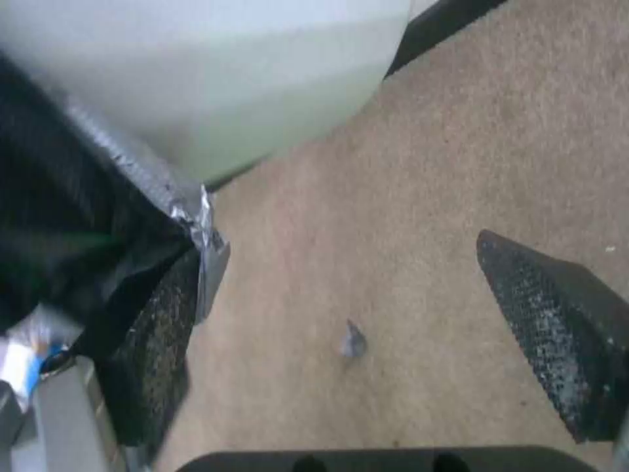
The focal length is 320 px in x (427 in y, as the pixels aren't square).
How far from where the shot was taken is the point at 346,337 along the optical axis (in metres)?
0.516
